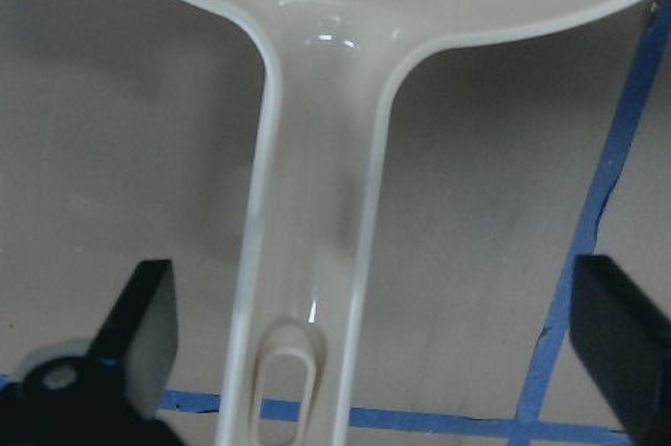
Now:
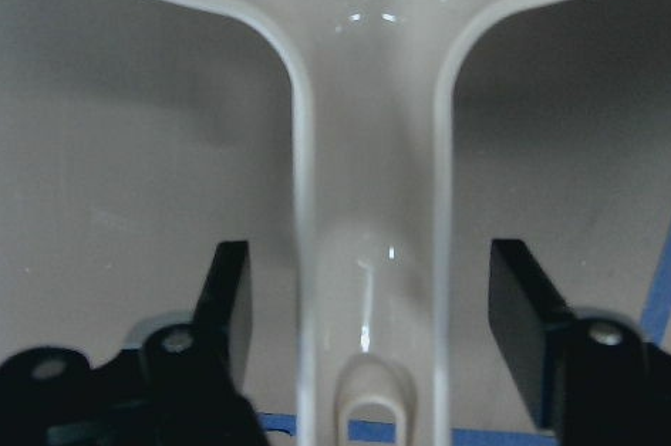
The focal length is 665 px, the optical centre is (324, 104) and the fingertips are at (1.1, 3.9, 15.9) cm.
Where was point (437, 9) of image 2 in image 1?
[387, 38]
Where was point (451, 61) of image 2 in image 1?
[392, 81]
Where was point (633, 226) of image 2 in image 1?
[546, 228]
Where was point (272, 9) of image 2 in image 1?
[260, 17]
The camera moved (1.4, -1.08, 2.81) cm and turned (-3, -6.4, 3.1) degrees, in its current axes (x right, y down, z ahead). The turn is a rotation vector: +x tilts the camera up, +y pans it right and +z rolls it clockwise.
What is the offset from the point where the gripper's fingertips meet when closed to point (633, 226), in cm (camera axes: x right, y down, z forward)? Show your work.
In image 1: (546, 228)
Lens distortion: small
With the camera's turn undone = (546, 228) rotated by (3, 6.4, -3.1) degrees = (636, 182)
Disparity in y = 182 - 226 = -44 px
Pixels from centre = 182 - 104 = 78 px
Depth = (focal length * move down - pixels from centre * move ahead) / disparity = (665 * (-1.08) - 78 * 2.81) / (-44) = (-718.2 - 219.18) / (-44) = -937.38 / (-44) = 21.3 cm
Right of the camera = (x - centre x) * depth / focal length = (633 - 324) * 21.3 / 665 = 9.9 cm
Down from the camera = (y - centre y) * depth / focal length = (226 - 104) * 21.3 / 665 = 3.9 cm
From the fingertips = (right, down, depth) - fingertips = (9.9, 3.9, 21.3) - (1.1, 3.9, 15.9) = (8.8, 0.0, 5.4) cm
Between the fingers? no
